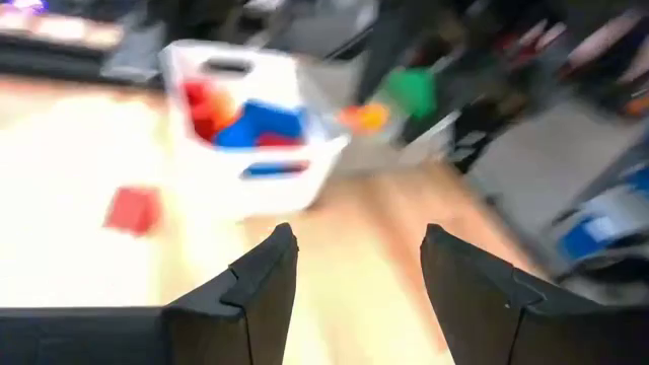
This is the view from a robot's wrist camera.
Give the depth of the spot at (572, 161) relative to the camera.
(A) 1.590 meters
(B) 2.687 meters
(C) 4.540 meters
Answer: B
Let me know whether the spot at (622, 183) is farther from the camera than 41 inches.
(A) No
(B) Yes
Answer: B
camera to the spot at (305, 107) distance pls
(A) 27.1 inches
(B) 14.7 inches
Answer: B
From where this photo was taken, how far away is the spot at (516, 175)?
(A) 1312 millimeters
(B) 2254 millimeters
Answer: B
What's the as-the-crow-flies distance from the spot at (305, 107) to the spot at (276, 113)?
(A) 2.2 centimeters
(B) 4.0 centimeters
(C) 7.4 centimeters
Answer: B
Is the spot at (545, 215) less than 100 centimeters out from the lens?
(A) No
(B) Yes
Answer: A
